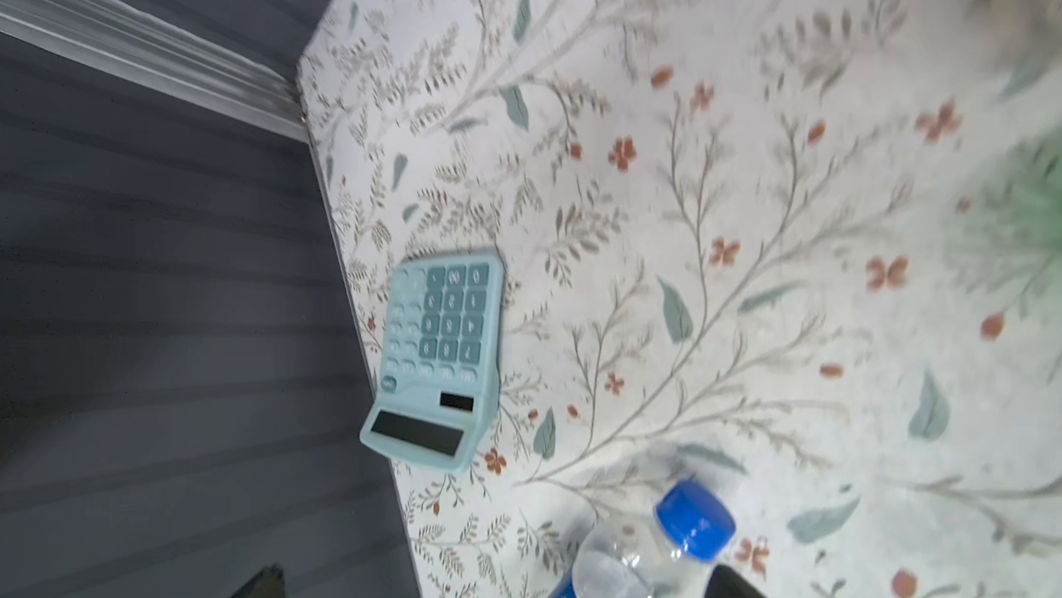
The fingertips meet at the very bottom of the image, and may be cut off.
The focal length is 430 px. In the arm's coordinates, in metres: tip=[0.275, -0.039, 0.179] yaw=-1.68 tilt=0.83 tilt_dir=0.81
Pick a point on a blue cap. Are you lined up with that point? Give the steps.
Blue cap: pixel (695, 518)
Going straight down, the gripper lands at: (701, 452)
Offset right in the picture ≈ 0.009 m
Offset up in the picture ≈ -0.018 m
Picture right, in the arm's axes = (cos(yaw), sin(yaw)) = (cos(-1.68), sin(-1.68)) = (-0.109, -0.994)
Picture up, in the arm's axes = (-sin(yaw), cos(yaw)) = (0.994, -0.109)
Move = offset right * picture right + offset up * picture up = 0.009 * (-0.109, -0.994) + (-0.018) * (0.994, -0.109) = (-0.019, -0.007) m
Target = tip + move = (0.275, -0.039) + (-0.019, -0.007) = (0.256, -0.046) m
Distance to move = sqrt((-0.019)^2 + (-0.007)^2) = 0.02025 m
Lined up (within 0.02 m)? 0.02025 >= 0.02, so no
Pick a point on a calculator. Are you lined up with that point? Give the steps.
Calculator: pixel (431, 416)
Going straight down, the gripper lands at: (701, 452)
Offset right in the picture ≈ -0.175 m
Offset up in the picture ≈ 0.006 m
Picture right, in the arm's axes = (cos(yaw), sin(yaw)) = (cos(-1.68), sin(-1.68)) = (-0.109, -0.994)
Picture up, in the arm's axes = (-sin(yaw), cos(yaw)) = (0.994, -0.109)
Move = offset right * picture right + offset up * picture up = -0.175 * (-0.109, -0.994) + 0.006 * (0.994, -0.109) = (0.025, 0.173) m
Target = tip + move = (0.275, -0.039) + (0.025, 0.173) = (0.300, 0.134) m
Distance to move = sqrt(0.025^2 + 0.173^2) = 0.175 m
Lined up (within 0.02 m)? 0.175 >= 0.02, so no
